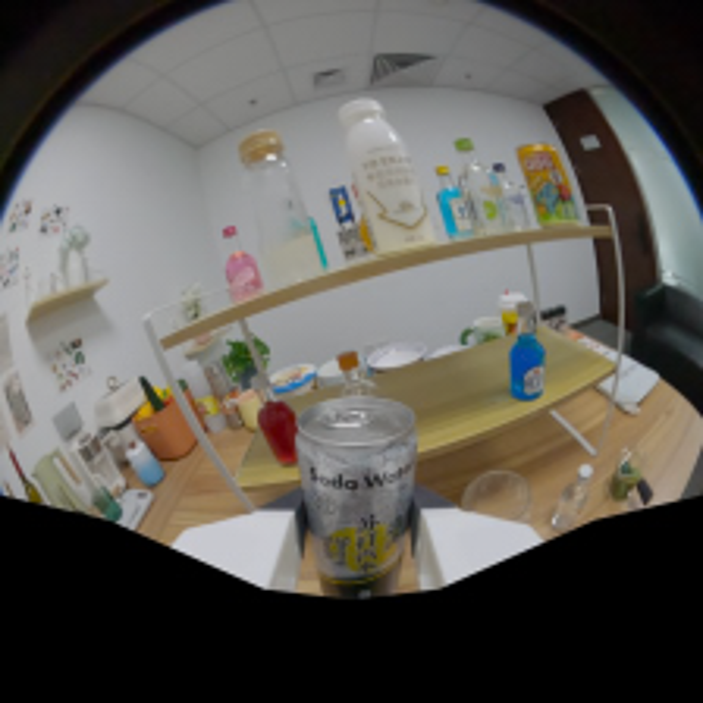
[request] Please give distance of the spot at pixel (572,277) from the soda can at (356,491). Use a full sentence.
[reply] The segment joining the spot at pixel (572,277) and the soda can at (356,491) has a length of 115.8 inches.
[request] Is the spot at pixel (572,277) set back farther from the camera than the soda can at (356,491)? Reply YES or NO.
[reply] YES.
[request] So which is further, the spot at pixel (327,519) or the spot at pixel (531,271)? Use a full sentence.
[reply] Ranking the spot at pixel (327,519) and the spot at pixel (531,271) by depth, the farther comes out as the spot at pixel (531,271).
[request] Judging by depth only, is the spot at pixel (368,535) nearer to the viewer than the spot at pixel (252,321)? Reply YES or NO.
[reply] YES.
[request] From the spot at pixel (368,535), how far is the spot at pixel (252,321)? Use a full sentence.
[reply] The spot at pixel (252,321) lies at a distance from the spot at pixel (368,535) of about 84.0 inches.
